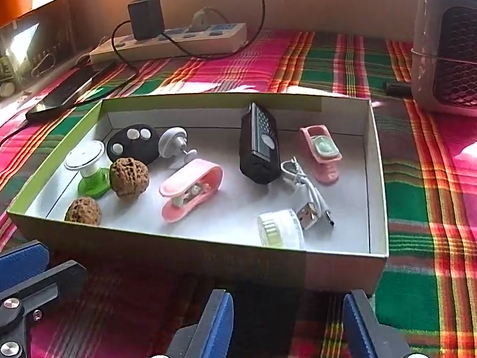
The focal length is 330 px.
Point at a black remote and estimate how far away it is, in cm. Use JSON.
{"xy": [259, 146], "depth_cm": 21.3}
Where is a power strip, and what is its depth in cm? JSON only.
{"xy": [217, 41], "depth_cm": 40.1}
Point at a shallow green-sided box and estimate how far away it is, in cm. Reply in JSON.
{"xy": [201, 251], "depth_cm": 15.7}
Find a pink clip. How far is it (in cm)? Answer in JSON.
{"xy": [191, 189], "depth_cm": 20.8}
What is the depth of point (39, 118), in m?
0.33
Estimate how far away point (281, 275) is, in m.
0.16
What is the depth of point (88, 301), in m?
0.17
